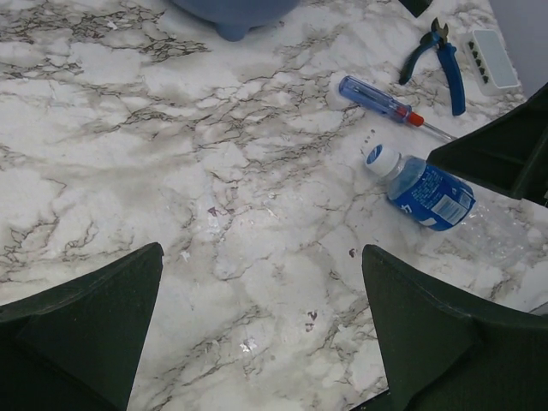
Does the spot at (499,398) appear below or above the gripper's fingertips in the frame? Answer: In the frame, the spot at (499,398) is below the gripper's fingertips.
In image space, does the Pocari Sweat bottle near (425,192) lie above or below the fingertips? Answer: In the shot, the Pocari Sweat bottle near (425,192) is above the fingertips.
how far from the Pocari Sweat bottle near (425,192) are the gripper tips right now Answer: It measures 26.0 centimetres.
